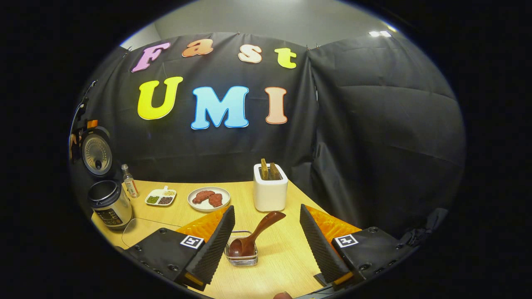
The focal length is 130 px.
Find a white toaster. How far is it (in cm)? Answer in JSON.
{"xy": [270, 189], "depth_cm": 44.5}
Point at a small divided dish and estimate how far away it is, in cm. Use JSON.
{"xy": [161, 197], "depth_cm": 45.2}
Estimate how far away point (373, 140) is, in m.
0.574
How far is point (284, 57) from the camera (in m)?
0.814
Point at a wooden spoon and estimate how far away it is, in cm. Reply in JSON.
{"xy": [255, 234], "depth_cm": 21.3}
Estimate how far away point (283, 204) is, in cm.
48.0
